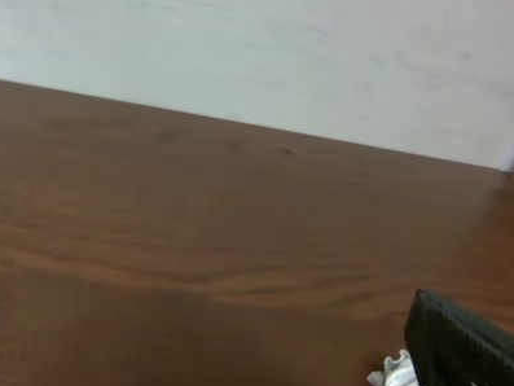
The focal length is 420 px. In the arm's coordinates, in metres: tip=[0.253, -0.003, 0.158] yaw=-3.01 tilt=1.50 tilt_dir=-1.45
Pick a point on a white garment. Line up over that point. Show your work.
White garment: at (394, 382)
Spot straight below the gripper: below the image
Offset right in the image ≈ 0.136 m
Offset up in the image ≈ 0.090 m
Image right, in the arm's axes = (cos(yaw), sin(yaw)) = (cos(-3.01), sin(-3.01)) = (-0.991, -0.131)
Image up, in the arm's axes = (-sin(yaw), cos(yaw)) = (0.131, -0.991)
Move = offset right × image right + offset up × image up = 0.136 × (-0.991, -0.131) + 0.090 × (0.131, -0.991) = (-0.123, -0.107) m
New position = tip + move = (0.253, -0.003) + (-0.123, -0.107) = (0.130, -0.110) m
Distance to move = √((-0.123)² + (-0.107)²) = 0.163 m
Lined up before moving (within 0.02 m)? 0.163 ≥ 0.02, so no
